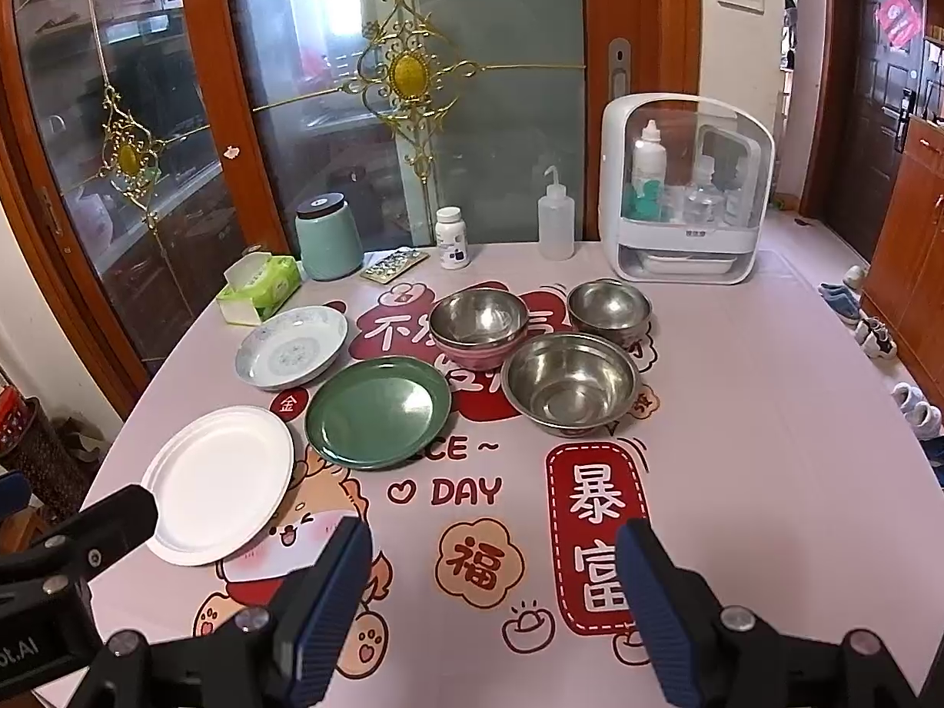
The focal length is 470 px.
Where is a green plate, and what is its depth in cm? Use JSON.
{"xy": [377, 411], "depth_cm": 54.4}
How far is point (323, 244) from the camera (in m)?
0.736
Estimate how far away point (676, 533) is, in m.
0.413
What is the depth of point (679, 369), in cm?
57.0
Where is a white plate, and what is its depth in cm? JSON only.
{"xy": [220, 477], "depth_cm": 49.2}
